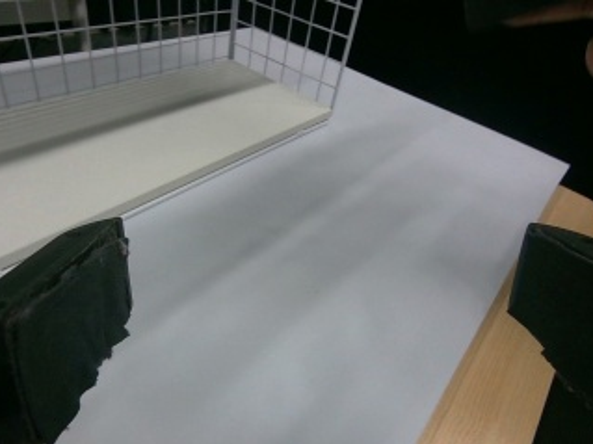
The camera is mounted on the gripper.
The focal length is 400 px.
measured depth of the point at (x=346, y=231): 31.1 cm.
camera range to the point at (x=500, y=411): 24.4 cm.
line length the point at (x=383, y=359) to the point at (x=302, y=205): 13.8 cm.
